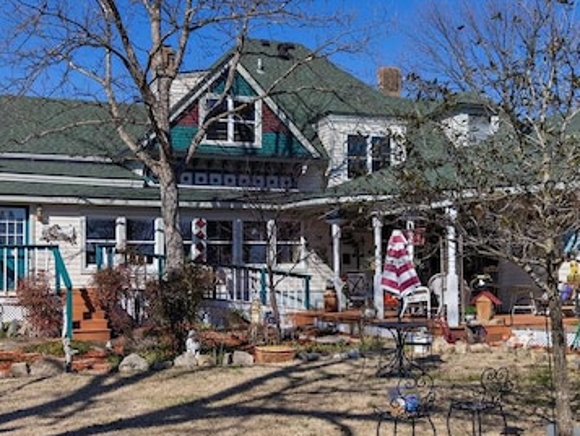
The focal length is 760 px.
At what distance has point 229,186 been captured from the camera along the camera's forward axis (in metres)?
22.3

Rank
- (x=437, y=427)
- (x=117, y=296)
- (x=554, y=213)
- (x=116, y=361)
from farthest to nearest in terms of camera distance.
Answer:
(x=117, y=296), (x=116, y=361), (x=437, y=427), (x=554, y=213)

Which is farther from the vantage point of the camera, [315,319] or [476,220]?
[315,319]

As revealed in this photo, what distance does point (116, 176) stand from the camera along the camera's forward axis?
69.7ft

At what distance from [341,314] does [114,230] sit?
23.2ft

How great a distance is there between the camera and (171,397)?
32.1ft

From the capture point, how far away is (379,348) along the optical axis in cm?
1439

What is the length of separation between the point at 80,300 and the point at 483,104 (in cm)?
987

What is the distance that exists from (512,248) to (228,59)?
16.1 meters

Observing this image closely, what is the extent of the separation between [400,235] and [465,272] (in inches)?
394

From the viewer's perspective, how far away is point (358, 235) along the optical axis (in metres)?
22.3

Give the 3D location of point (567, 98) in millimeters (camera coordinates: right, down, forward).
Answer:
(2415, -1034, 6687)

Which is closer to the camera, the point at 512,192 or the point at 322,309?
the point at 512,192

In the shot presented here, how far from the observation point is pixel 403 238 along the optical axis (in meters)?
12.7

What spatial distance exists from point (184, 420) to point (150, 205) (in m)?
12.4

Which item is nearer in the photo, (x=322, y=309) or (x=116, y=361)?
(x=116, y=361)

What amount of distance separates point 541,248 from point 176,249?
1052 centimetres

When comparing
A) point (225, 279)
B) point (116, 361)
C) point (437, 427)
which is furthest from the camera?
point (225, 279)

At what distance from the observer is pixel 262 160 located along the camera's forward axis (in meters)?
21.7

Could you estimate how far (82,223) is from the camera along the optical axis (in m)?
20.0

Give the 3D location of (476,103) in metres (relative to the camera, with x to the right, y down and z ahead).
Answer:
(1.93, -1.18, 7.92)

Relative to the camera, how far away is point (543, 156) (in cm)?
658

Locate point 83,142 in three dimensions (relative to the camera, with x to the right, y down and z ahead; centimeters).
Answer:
(-602, -219, 2229)
